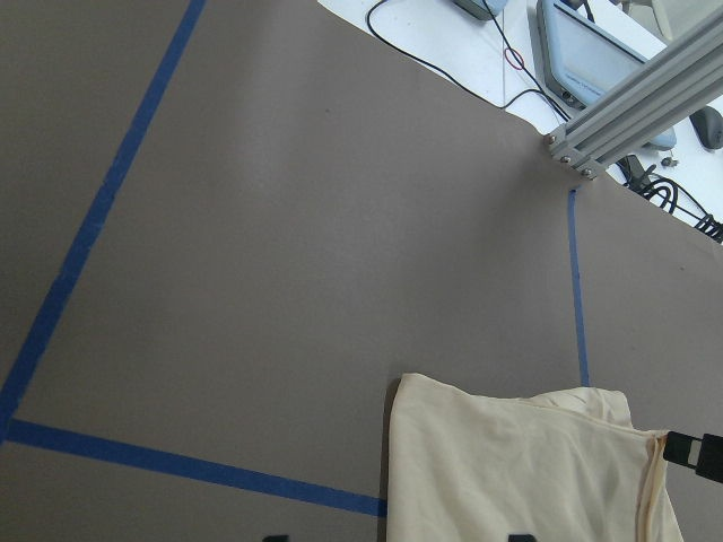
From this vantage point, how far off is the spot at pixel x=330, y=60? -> 45.1 cm
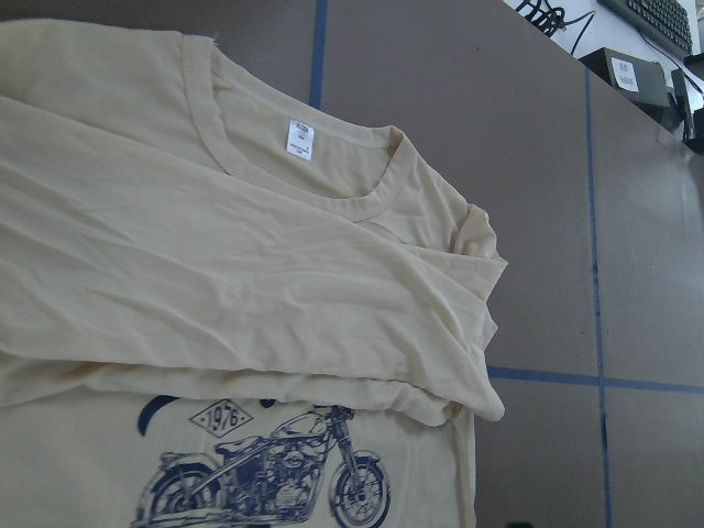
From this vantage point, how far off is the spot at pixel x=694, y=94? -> 117.1 cm
